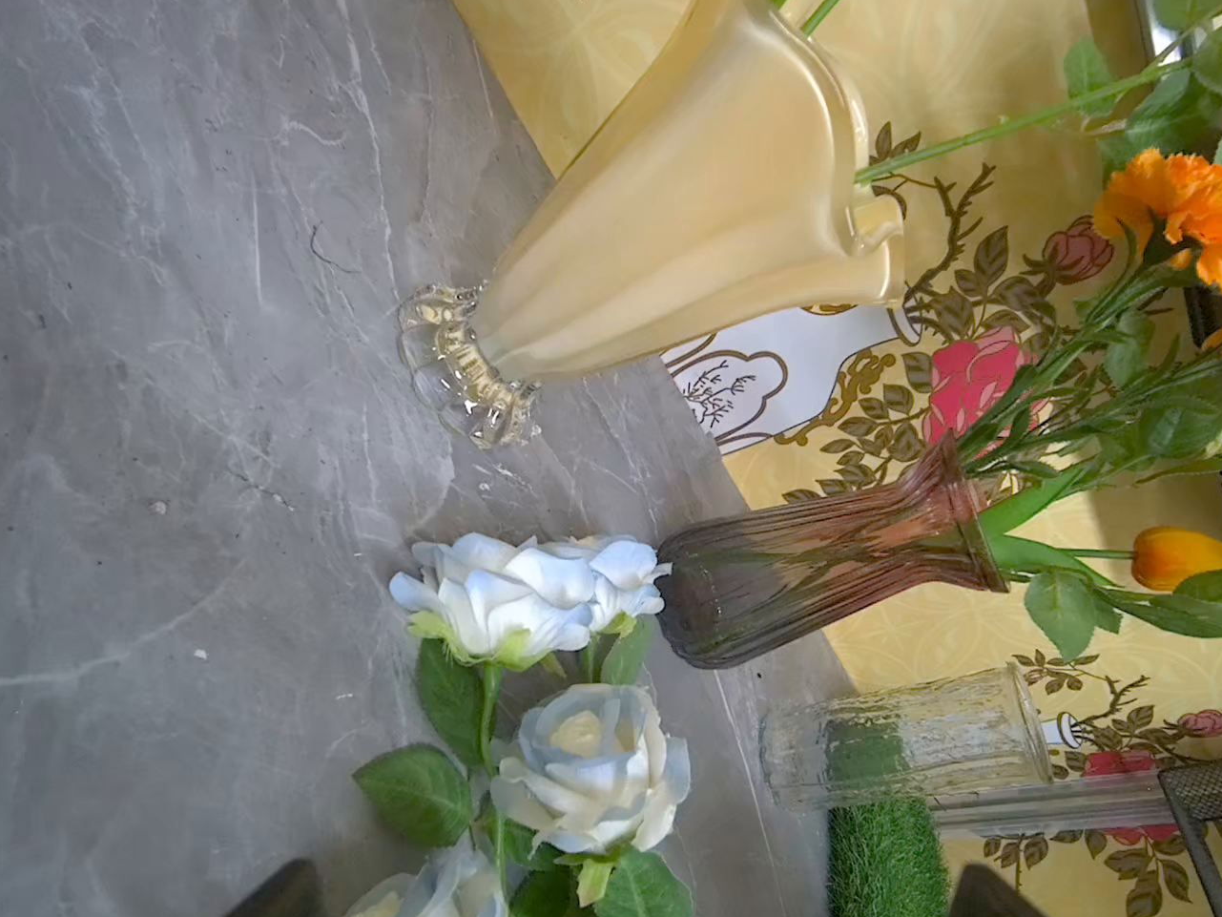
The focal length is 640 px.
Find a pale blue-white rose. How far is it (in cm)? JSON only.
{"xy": [592, 785], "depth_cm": 24.8}
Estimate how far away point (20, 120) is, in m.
0.224
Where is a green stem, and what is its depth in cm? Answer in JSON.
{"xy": [1151, 73], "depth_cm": 31.7}
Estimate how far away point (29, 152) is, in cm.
22.3
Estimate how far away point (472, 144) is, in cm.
45.2
